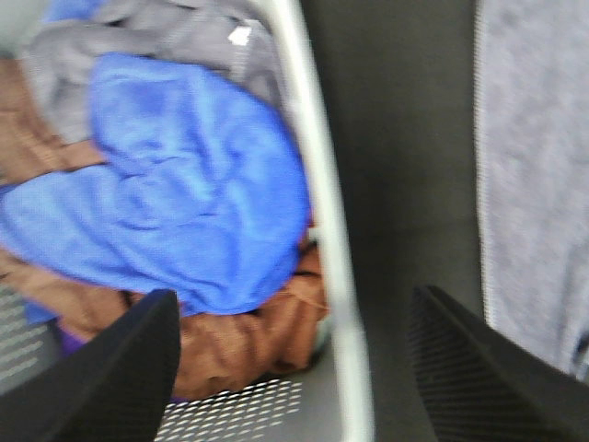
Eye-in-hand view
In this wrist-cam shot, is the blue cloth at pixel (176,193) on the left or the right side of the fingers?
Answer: Left
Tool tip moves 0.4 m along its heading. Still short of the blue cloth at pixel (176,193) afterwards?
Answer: No
